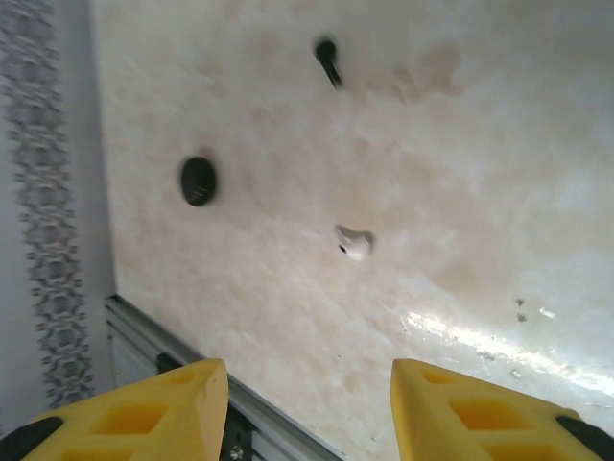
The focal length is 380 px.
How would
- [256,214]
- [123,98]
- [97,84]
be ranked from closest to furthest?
1. [256,214]
2. [123,98]
3. [97,84]

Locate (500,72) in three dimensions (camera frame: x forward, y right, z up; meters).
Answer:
(0.182, 0.094, 0.079)

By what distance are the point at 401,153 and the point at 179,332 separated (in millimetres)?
372

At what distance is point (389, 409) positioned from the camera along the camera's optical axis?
0.849 feet

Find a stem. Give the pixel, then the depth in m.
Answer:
(326, 58), 0.242 m

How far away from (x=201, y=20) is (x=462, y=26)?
0.824ft

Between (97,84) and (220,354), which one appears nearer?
(220,354)

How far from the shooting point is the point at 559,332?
0.591 feet

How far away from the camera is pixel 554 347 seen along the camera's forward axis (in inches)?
7.18

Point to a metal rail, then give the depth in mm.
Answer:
[174,351], 492 mm

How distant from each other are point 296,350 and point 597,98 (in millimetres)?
260

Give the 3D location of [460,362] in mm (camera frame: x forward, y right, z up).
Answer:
(218, 89, -74)

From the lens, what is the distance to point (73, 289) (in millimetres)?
628

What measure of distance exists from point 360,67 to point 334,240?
11.6 centimetres

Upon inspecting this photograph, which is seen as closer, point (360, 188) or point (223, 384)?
point (223, 384)

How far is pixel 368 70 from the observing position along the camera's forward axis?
0.762ft

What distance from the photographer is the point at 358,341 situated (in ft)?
0.89

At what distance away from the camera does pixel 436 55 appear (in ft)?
0.66

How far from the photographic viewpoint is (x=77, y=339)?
0.64 meters
